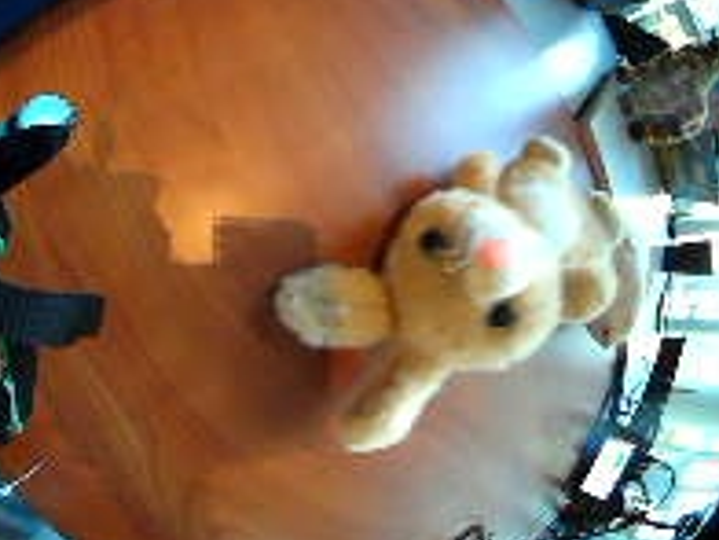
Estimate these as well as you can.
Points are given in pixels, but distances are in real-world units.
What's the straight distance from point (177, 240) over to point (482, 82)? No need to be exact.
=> 23 centimeters
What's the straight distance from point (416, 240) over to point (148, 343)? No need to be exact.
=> 12 centimeters
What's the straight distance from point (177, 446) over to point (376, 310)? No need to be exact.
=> 12 centimeters
